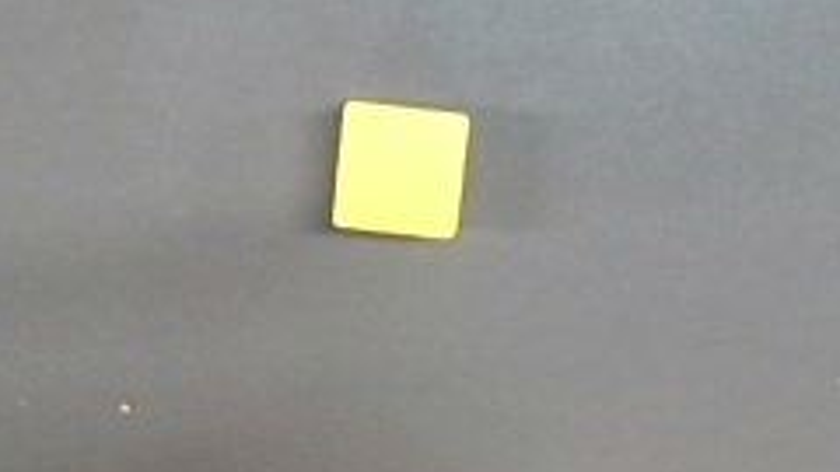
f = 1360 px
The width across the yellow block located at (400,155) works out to 0.049 m.
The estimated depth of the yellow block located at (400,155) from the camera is 0.527 m.
